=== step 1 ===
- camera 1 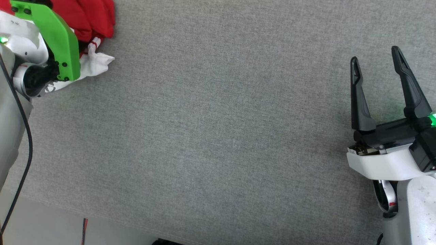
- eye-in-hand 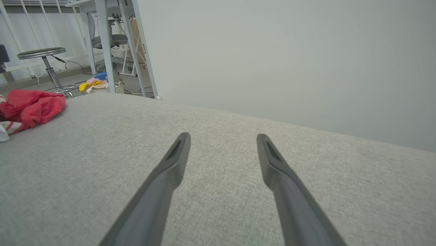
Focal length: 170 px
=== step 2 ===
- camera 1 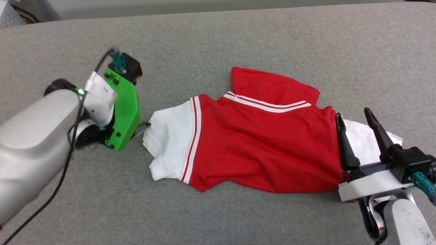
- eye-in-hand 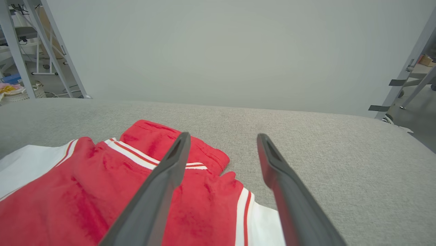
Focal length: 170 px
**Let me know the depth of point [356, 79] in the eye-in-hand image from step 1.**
Maybe 37.1 centimeters.

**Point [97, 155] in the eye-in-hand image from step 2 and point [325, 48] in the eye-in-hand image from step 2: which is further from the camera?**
Point [325, 48] in the eye-in-hand image from step 2 is further away.

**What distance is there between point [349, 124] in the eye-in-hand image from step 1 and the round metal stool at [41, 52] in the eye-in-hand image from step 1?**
195.1 centimeters

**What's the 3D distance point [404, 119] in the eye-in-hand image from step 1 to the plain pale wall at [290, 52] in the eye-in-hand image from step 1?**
Approximately 30.1 centimeters.

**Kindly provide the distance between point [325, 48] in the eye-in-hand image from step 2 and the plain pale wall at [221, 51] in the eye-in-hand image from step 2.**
31.1 centimeters or so.

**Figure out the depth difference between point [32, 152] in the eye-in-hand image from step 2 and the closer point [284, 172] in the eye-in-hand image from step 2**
That's about 18.0 centimeters.

